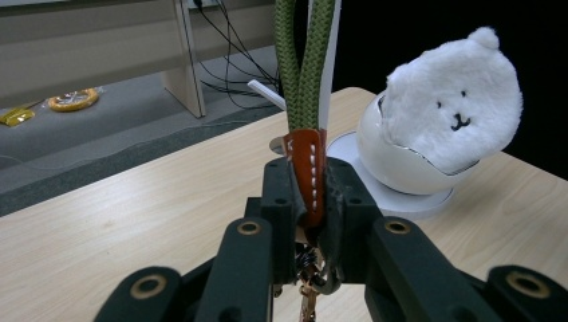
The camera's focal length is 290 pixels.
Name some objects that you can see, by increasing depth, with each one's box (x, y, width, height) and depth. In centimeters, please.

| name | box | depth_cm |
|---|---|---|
| white plush toy | [379, 27, 143, 146] | 29.5 |
| white egg-shaped bowl | [356, 93, 122, 102] | 29.5 |
| yellow plastic package | [0, 102, 38, 25] | 168.3 |
| yellow tape roll | [48, 89, 51, 22] | 172.0 |

